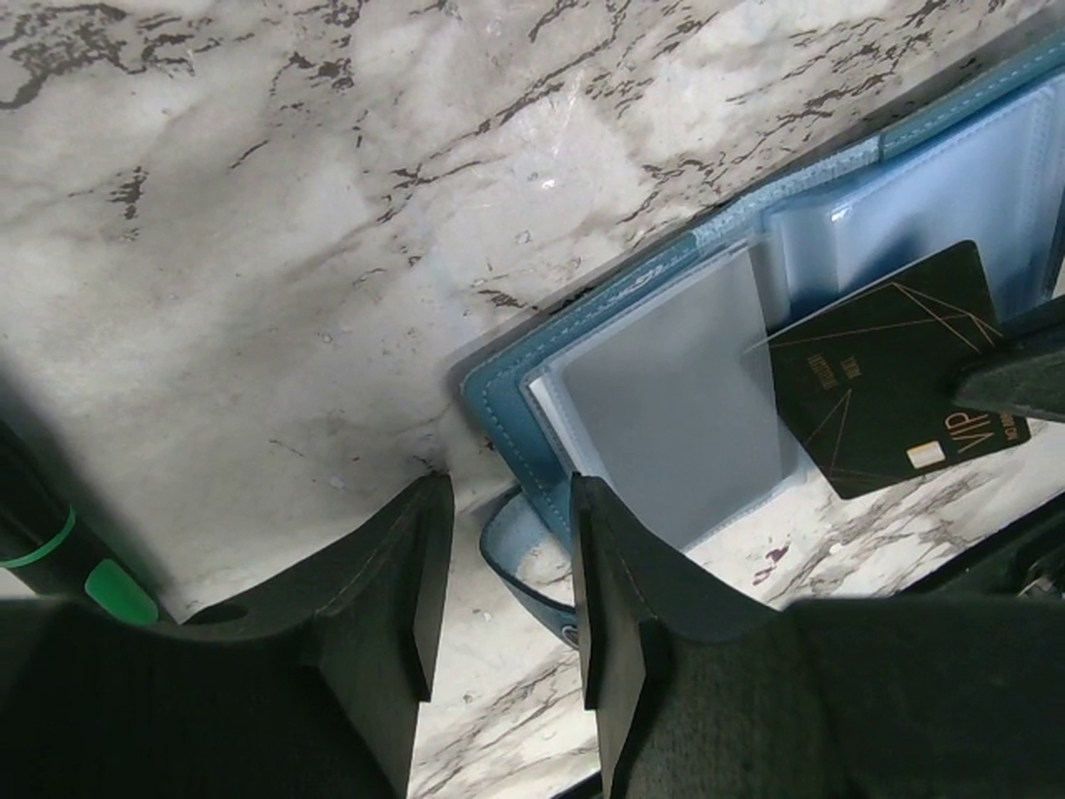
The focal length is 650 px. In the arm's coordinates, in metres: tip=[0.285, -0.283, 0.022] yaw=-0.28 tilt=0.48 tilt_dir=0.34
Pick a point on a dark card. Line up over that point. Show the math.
Dark card: at (862, 370)
Where the gripper would land: (495, 467)
Error right in the picture ≈ 0.093 m
Error up in the picture ≈ 0.014 m
Picture right, in the arm's axes = (cos(yaw), sin(yaw)) = (cos(-0.28), sin(-0.28)) = (0.961, -0.276)
Picture up, in the arm's axes = (-sin(yaw), cos(yaw)) = (0.276, 0.961)
Move = error right × picture right + error up × picture up = 0.093 × (0.961, -0.276) + 0.014 × (0.276, 0.961) = (0.093, -0.012) m
Target = tip + move = (0.285, -0.283) + (0.093, -0.012) = (0.378, -0.295) m
Length of the move = √(0.093² + (-0.012)²) = 0.094 m
Lined up before the move (within 0.02 m)? 0.094 ≥ 0.02, so no
